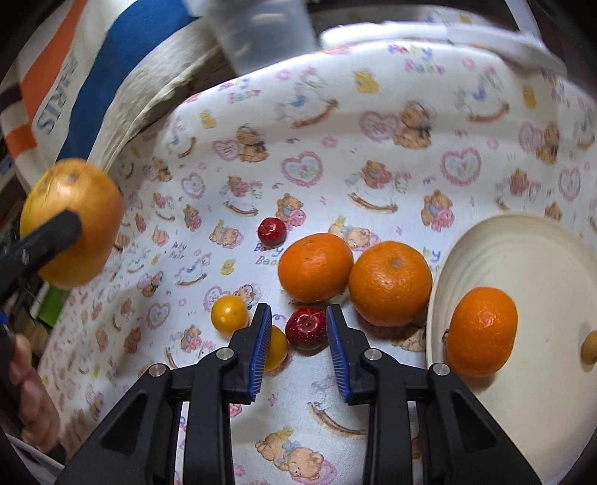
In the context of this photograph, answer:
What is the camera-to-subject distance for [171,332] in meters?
0.174

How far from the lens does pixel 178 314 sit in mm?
187

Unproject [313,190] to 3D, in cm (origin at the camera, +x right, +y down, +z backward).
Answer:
(1.3, -5.4, -19.5)

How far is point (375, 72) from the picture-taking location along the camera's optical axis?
0.110 m

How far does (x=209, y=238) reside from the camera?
24.8cm

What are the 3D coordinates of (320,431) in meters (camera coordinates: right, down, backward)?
(0.012, 0.100, -0.098)

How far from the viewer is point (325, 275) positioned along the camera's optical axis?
133 millimetres

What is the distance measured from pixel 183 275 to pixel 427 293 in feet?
0.730

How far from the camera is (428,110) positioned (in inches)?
4.58

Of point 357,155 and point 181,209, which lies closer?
point 357,155

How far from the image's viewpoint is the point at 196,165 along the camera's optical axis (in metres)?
0.212

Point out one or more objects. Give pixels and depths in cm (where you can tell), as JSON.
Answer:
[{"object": "small red fruit", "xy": [306, 328], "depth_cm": 13.0}, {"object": "small brown fruit", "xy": [590, 347]}, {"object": "bear-print cloth", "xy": [373, 149], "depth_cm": 15.3}, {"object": "cream bowl", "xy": [485, 238], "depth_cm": 12.7}]

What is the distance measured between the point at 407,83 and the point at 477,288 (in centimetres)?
13.2

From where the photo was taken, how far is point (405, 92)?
0.372 ft

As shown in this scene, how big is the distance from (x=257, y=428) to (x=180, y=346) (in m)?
0.097

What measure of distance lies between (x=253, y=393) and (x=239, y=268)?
5.81 inches

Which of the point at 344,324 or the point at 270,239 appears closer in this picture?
the point at 344,324

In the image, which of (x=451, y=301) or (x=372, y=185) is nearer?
(x=451, y=301)
